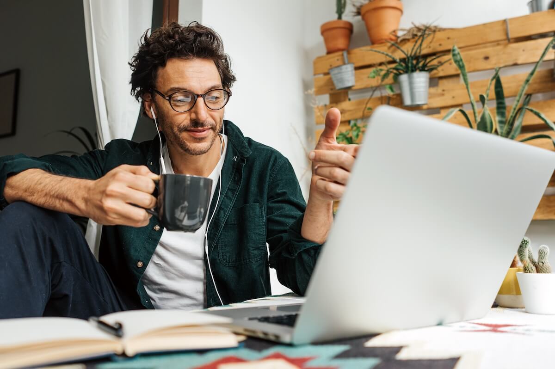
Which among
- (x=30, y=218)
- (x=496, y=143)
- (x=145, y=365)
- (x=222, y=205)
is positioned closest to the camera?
(x=145, y=365)

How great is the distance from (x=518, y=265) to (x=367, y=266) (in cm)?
69

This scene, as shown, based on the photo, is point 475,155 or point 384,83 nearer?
point 475,155

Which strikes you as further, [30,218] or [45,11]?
[45,11]

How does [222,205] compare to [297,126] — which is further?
[297,126]

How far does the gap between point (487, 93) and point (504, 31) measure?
44 centimetres

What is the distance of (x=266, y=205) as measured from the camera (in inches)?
52.3

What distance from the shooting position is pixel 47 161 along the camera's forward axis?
1214mm

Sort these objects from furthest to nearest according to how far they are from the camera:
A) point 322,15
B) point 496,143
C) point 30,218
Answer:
point 322,15 > point 30,218 > point 496,143

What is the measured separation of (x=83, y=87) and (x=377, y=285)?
3156 mm

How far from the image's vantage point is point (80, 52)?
3.23 metres

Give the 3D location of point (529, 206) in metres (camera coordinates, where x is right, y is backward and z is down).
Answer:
(0.36, -0.66, 0.03)

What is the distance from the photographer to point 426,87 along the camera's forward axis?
2.54 m

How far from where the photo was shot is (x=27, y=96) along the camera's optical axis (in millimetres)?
3402

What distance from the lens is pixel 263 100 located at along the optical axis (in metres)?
2.60

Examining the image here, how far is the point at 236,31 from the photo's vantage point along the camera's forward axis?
2361mm

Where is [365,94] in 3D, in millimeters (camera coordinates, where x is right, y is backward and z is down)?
(543, -2863, -557)

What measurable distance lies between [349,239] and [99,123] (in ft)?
5.62

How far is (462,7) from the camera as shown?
8.79ft

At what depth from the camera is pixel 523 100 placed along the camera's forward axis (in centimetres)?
241

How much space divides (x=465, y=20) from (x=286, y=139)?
123 cm

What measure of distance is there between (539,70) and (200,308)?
2.12 metres

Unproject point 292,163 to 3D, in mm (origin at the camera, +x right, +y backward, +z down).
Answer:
(90, -2873, -130)
